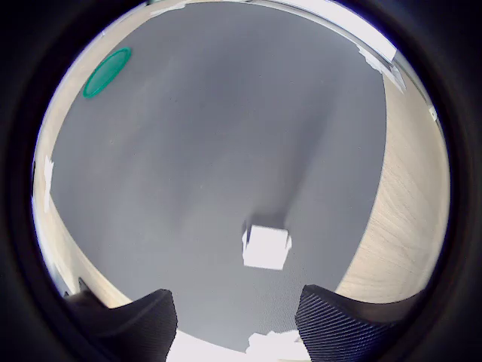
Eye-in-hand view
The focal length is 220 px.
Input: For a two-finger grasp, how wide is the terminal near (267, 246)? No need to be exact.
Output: approx. 3 centimeters
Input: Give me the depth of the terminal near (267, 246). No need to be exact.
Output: approx. 13 centimeters
